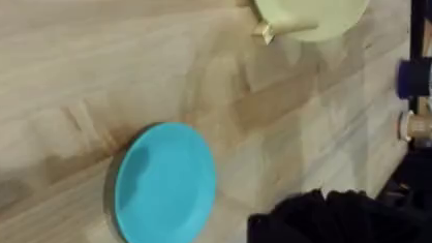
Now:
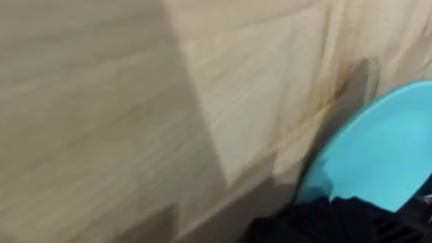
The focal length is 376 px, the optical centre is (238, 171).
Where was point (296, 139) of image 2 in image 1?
[89, 177]
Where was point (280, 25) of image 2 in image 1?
[14, 123]
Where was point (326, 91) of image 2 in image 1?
[106, 147]
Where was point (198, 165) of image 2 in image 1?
out of view
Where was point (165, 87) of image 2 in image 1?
out of view
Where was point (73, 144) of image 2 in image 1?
out of view
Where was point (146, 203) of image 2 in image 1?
out of view
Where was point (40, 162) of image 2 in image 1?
out of view
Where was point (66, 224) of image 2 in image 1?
out of view
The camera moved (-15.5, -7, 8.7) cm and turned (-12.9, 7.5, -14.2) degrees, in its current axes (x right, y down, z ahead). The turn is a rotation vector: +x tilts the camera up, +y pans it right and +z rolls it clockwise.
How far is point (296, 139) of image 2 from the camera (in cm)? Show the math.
In image 1: (89, 177)
Lens distortion: small
Without the rotation = (89, 177) rotated by (12.9, -7.5, 14.2) degrees = (37, 42)
Shift in x = 37 - 296 = -259 px
Pixels from centre = 37 - 238 = -201 px
Depth = (focal length × move right - pixels from centre × move ahead) / shift = (376 × (-15.5) - (-201) × 8.7) / (-259) = (-5828 - (-1748.7)) / (-259) = -4079.3 / (-259) = 15.8 cm
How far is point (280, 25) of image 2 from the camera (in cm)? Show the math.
In image 1: (14, 123)
Lens distortion: small
Without the rotation = (14, 123) rotated by (12.9, -7.5, 14.2) degrees = (-46, -48)
Shift in x = -46 - 280 = -326 px
Pixels from centre = -46 - 238 = -284 px
Depth = (focal length × move right - pixels from centre × move ahead) / shift = (376 × (-15.5) - (-284) × 8.7) / (-326) = (-5828 - (-2470.8)) / (-326) = -3357.2 / (-326) = 10.3 cm
